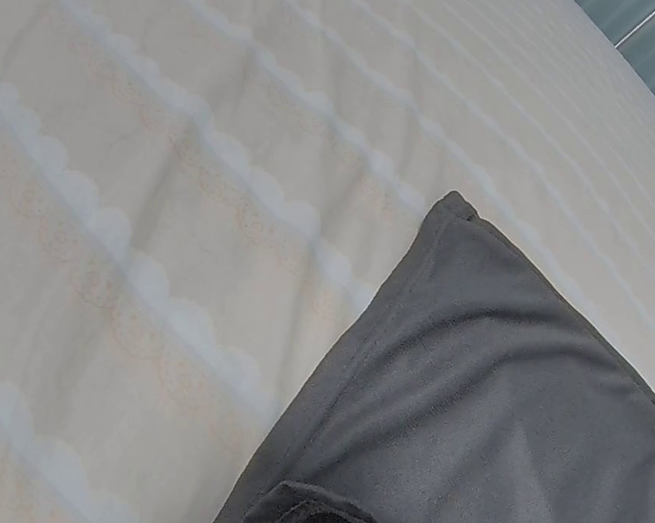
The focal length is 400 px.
- Which is farther out, the spot at pixel 294,234 or the spot at pixel 485,137?
(A) the spot at pixel 485,137
(B) the spot at pixel 294,234
- A
- what is distance of the spot at pixel 653,498 to the camera
(A) 82 cm
(B) 20 cm
(C) 41 cm
- B
- Measure the straight-line distance from the spot at pixel 271,337 to the spot at pixel 653,498.
(A) 3 cm
(B) 7 cm
(C) 14 cm
(D) 30 cm
- D
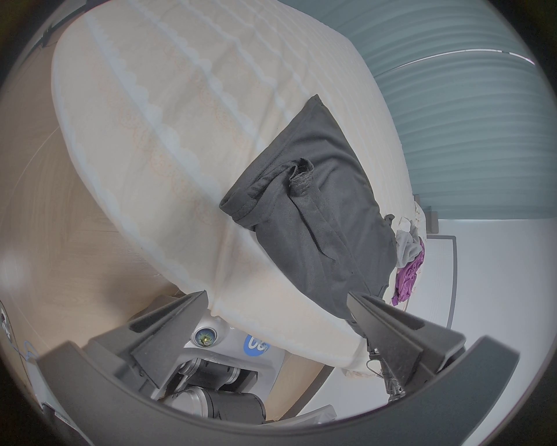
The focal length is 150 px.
- Which is farther out, the spot at pixel 210,146 or the spot at pixel 335,182?
(A) the spot at pixel 210,146
(B) the spot at pixel 335,182
- B
- what is distance of the spot at pixel 204,245 to the camera
(A) 13 cm
(B) 26 cm
- A
- Measure the straight-line distance from the spot at pixel 210,146 to the spot at pixel 346,324.
(A) 41 cm
(B) 9 cm
(C) 19 cm
- A
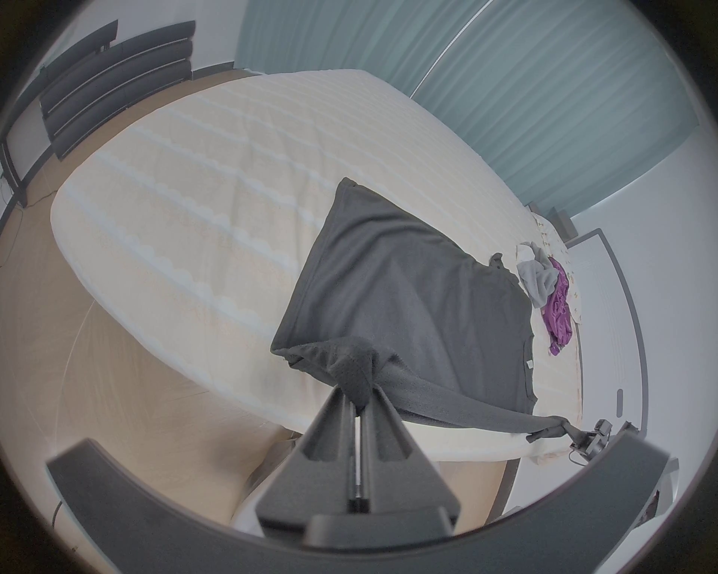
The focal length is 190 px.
- Which is farther out, the spot at pixel 272,318 or the spot at pixel 485,241?
(A) the spot at pixel 272,318
(B) the spot at pixel 485,241
- B
- what is distance of the spot at pixel 408,216 to the camera
(A) 33 cm
(B) 17 cm
- A
- Measure the straight-line distance from the spot at pixel 408,216 to the spot at pixel 485,241.
(A) 17 cm
(B) 30 cm
(C) 51 cm
- B
